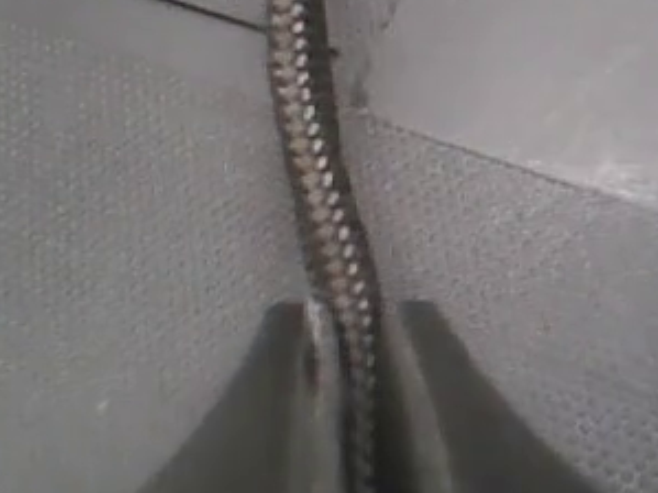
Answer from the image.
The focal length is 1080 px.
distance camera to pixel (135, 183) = 0.162 m
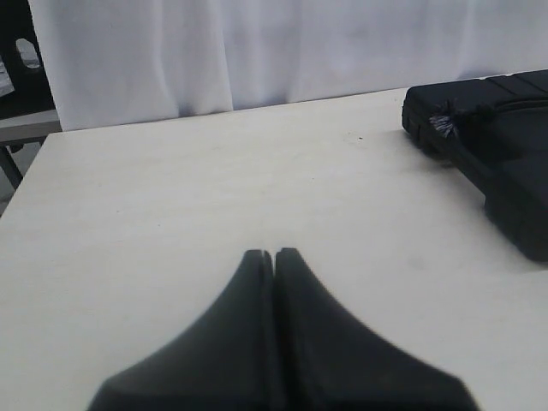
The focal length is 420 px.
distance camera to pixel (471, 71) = 0.718 m
